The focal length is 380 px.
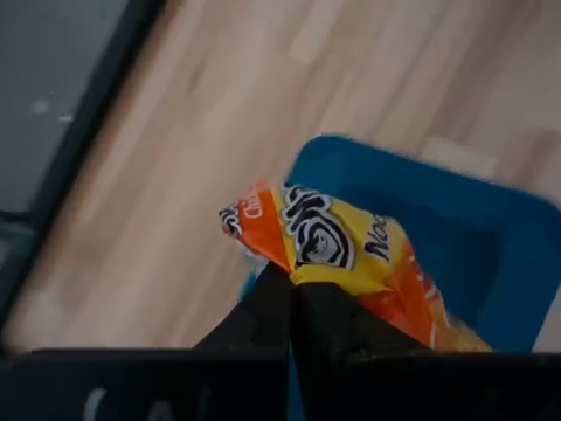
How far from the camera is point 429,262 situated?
216 mm

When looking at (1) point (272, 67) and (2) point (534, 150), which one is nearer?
(2) point (534, 150)

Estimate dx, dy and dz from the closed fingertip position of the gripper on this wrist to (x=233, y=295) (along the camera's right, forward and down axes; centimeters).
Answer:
(-3.6, 14.1, 3.6)

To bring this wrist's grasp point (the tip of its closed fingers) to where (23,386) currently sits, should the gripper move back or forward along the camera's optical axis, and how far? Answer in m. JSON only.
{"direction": "back", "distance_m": 0.077}

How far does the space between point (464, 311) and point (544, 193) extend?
3.01 inches

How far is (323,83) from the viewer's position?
0.26 m

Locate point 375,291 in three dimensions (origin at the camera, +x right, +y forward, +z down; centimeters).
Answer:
(2.4, 9.8, 2.1)

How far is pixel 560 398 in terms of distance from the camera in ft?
0.12

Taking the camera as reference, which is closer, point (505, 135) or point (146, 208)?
point (505, 135)

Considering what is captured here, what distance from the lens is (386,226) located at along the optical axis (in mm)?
113

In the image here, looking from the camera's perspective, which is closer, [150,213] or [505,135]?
[505,135]

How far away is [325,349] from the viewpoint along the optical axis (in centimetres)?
6.6

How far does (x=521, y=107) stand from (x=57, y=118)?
334mm

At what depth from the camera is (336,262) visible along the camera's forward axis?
0.10 metres

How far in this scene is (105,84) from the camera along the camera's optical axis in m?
0.31

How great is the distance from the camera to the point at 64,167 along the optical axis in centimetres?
30.8

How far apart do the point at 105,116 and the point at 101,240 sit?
0.337ft

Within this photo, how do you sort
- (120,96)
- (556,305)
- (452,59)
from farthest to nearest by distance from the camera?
(120,96) → (452,59) → (556,305)

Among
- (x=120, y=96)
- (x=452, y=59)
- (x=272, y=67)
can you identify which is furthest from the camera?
(x=120, y=96)

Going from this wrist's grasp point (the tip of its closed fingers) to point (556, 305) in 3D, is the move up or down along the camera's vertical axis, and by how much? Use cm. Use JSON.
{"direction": "down", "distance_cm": 2.9}

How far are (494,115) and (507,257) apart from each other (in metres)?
0.08

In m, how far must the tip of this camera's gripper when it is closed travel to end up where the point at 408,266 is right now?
0.03

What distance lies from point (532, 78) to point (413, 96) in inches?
2.48

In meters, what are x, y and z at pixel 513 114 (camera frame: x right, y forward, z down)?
(0.131, 0.220, -0.054)

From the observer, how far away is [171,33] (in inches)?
11.68

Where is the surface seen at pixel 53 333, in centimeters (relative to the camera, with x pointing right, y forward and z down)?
(-18.1, 28.8, 9.8)
